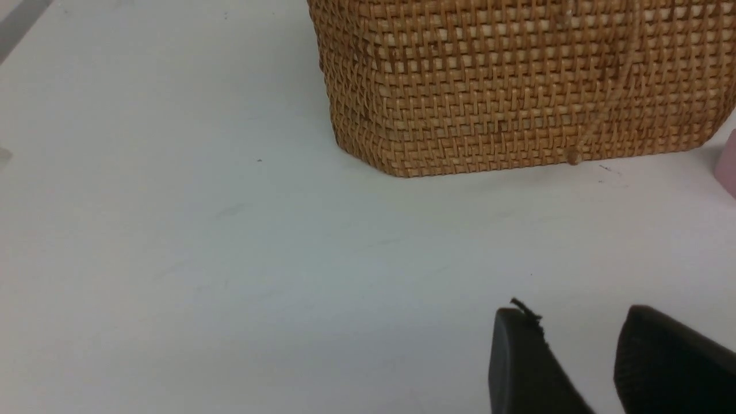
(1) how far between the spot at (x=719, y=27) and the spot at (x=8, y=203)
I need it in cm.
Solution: 44.8
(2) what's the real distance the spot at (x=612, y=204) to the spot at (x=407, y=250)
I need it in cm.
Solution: 12.1
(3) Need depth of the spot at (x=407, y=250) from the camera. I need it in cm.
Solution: 29.3
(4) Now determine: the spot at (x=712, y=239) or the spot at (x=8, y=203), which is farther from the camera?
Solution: spot at (x=8, y=203)
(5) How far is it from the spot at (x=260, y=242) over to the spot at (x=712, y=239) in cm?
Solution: 24.8
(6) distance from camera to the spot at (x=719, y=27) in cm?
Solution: 26.6
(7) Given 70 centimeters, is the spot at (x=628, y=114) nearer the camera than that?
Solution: yes
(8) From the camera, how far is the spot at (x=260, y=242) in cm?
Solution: 30.8
